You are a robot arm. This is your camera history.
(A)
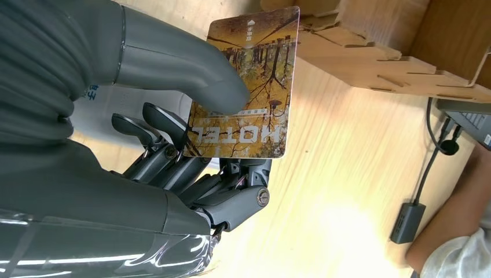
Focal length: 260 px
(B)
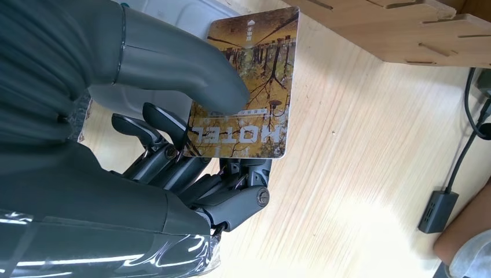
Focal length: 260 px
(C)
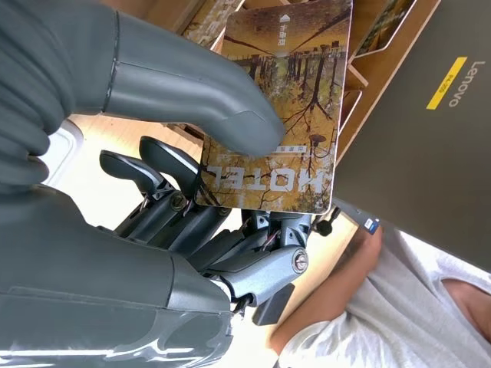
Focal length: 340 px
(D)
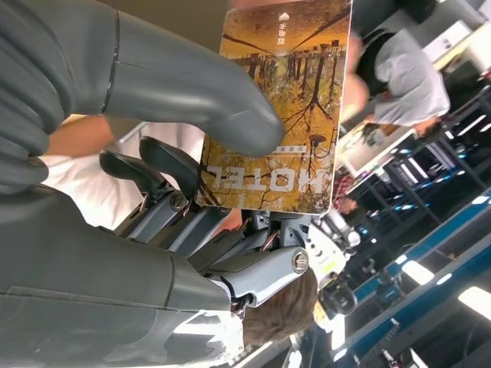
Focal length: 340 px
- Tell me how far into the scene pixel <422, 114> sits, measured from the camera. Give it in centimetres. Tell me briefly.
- It's about 222.1 cm away.
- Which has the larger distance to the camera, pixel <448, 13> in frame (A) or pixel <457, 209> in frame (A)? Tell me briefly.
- pixel <457, 209> in frame (A)
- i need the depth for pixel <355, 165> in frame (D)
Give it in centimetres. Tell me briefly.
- Close to 288.1 cm.
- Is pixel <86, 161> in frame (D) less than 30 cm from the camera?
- no
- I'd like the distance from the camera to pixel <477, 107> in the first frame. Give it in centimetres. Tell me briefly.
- That's 30.9 cm.
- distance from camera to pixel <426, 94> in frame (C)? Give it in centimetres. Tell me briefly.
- It's roughly 36.2 cm from the lens.
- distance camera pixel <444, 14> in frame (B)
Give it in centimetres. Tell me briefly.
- Looks like 12.8 cm.
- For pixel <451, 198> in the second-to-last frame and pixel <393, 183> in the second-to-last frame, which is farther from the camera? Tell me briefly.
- Pixel <393, 183> in the second-to-last frame is further away.
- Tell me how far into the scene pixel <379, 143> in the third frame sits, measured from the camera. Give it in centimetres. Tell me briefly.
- That's 38.4 cm.
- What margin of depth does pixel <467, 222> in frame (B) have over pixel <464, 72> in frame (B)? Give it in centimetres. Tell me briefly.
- Just about 9.8 cm.
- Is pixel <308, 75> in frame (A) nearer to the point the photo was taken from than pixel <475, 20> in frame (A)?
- no
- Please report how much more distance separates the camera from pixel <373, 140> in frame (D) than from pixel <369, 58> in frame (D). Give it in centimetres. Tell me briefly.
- Pixel <373, 140> in frame (D) sits 54.7 cm further back.
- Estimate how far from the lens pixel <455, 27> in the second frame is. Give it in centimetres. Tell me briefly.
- Approximately 13.6 cm.
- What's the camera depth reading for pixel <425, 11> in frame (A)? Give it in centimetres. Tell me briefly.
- That's 19.5 cm.
